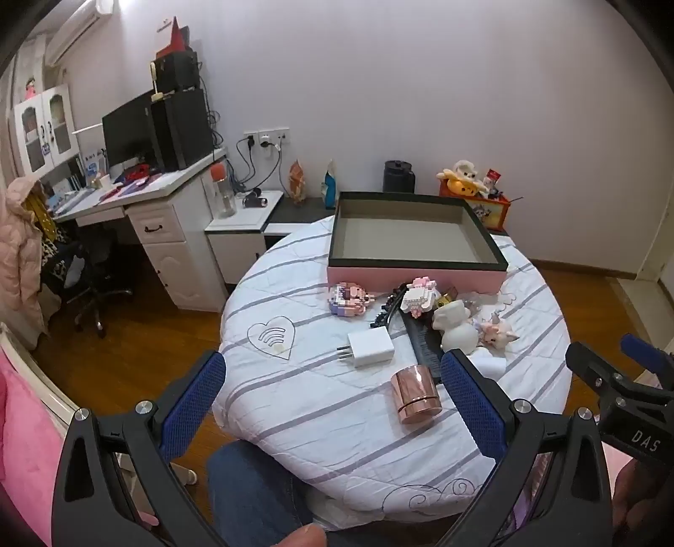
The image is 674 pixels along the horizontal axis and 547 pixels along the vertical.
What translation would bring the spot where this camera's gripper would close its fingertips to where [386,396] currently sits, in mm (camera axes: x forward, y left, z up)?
(135, -63, -100)

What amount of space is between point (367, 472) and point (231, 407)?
178 mm

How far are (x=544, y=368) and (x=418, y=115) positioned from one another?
120.1cm

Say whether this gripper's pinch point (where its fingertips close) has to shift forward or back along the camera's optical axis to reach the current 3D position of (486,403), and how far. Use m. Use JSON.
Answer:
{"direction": "back", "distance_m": 0.062}

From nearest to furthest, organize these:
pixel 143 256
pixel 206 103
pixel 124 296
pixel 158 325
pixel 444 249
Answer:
pixel 444 249
pixel 206 103
pixel 158 325
pixel 124 296
pixel 143 256

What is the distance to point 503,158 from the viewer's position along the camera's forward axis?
107.1cm

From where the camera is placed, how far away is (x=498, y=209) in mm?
1024

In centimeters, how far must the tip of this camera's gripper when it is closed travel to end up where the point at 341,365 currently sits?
18.4

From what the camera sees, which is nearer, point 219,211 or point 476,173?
point 476,173

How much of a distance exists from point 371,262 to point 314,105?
1.081m

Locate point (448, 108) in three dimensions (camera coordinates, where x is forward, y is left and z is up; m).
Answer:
(0.974, -0.573, 0.820)

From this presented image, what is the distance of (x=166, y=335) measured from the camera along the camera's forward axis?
1.210 meters

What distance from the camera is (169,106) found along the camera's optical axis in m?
0.771

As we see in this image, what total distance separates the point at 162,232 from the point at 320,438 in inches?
43.01

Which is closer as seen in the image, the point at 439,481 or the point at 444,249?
the point at 439,481

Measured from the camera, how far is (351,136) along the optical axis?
1.151 m

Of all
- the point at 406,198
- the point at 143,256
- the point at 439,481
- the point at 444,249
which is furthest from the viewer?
the point at 143,256

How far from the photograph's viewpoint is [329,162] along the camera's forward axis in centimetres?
125.0

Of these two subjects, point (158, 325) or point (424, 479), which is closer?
point (424, 479)

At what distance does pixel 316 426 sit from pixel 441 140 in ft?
4.351

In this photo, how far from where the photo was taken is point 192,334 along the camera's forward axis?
121.9 cm

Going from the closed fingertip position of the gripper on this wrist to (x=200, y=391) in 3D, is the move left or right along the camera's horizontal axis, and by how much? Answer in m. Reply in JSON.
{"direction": "left", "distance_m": 0.049}

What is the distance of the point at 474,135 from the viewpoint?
3.378ft

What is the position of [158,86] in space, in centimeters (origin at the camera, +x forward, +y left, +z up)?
(72.8, 77.4, 85.4)

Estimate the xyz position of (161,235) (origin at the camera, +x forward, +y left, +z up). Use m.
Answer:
(0.972, 0.757, 0.186)

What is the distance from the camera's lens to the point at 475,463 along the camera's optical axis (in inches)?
7.38

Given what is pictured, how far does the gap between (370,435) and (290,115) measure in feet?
4.354
